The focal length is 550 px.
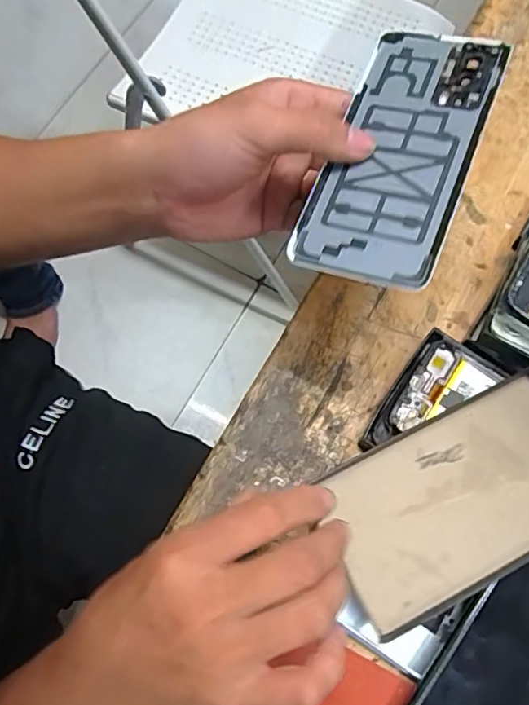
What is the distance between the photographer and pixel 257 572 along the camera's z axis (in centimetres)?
23.2

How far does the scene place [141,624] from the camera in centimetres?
23.3

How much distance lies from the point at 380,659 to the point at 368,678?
0.013 m

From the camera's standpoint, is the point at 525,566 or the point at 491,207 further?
the point at 491,207

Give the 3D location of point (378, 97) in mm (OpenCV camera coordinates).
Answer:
(64, -140, 316)

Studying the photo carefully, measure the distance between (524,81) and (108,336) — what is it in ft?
2.831

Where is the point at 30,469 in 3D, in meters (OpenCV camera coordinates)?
(-0.182, 0.093, 0.430)

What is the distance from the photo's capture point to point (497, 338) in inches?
14.18

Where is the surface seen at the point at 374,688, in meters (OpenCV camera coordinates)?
(0.066, 0.201, 0.308)

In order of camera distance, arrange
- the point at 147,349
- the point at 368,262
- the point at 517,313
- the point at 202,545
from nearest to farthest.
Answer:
the point at 202,545 → the point at 368,262 → the point at 517,313 → the point at 147,349

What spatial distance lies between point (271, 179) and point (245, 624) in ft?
0.802

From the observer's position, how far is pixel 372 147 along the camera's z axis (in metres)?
0.297

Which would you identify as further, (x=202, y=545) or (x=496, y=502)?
(x=496, y=502)

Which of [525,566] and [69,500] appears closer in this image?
[525,566]

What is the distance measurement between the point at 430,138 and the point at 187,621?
0.265 meters

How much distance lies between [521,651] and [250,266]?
0.968m

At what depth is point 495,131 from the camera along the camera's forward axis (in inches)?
17.72

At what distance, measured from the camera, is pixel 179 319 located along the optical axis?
112.6cm

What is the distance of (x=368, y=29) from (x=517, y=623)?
83.9 centimetres

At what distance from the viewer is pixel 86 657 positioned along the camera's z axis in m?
0.242

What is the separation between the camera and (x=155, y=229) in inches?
13.27

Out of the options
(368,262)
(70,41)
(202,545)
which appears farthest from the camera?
(70,41)

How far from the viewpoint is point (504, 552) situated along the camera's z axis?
31.2cm
